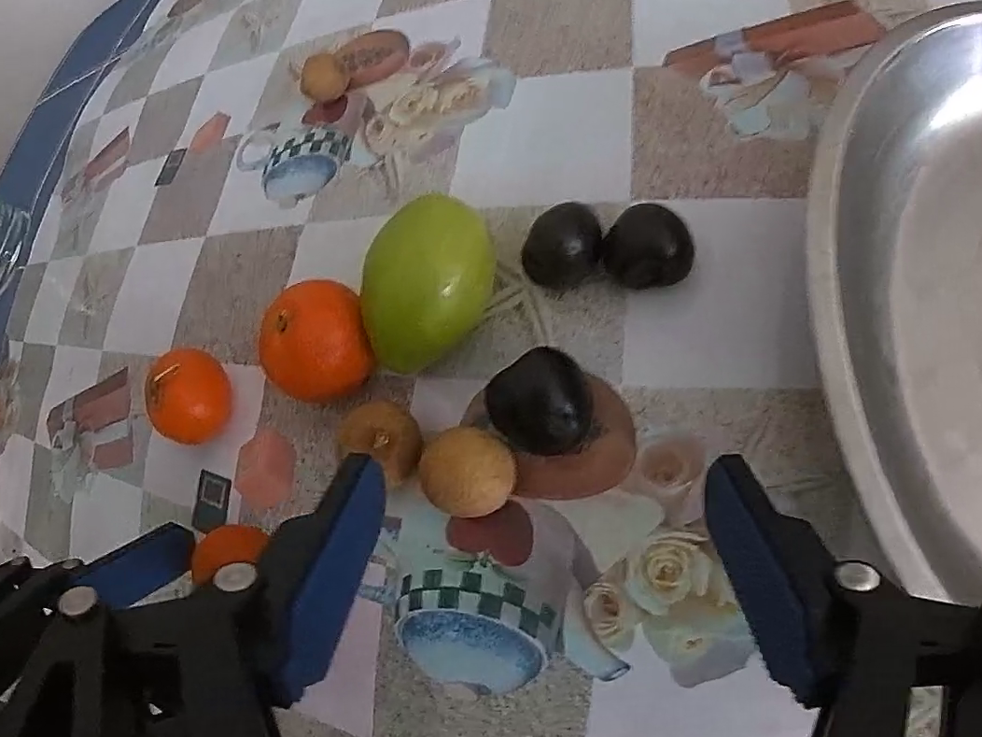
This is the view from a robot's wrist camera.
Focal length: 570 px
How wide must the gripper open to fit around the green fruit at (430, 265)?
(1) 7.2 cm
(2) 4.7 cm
2
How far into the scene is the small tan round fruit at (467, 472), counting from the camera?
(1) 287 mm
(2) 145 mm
2
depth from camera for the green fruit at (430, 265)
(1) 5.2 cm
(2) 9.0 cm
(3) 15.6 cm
3
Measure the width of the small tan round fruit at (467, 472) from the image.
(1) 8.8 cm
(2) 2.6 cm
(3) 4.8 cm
2
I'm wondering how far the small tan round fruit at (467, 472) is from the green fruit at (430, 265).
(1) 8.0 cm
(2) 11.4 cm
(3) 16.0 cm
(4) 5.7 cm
4
